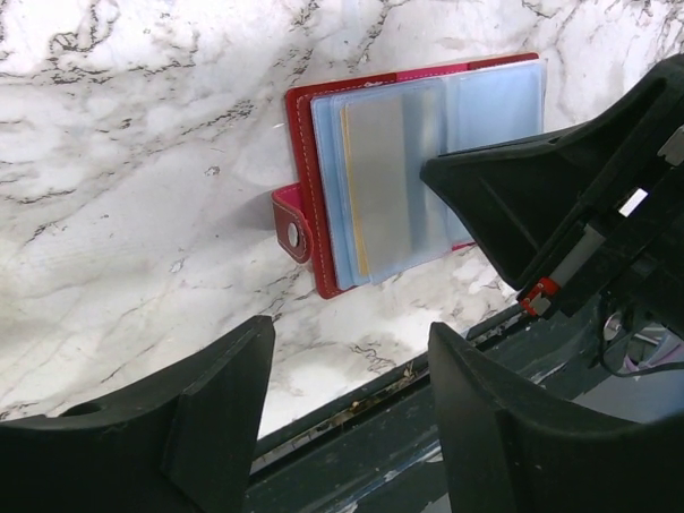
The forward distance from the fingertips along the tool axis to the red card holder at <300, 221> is 49 mm.
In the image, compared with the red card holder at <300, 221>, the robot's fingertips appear lower.
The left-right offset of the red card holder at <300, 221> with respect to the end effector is 19 mm left.
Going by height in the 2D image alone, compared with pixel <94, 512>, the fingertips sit higher.
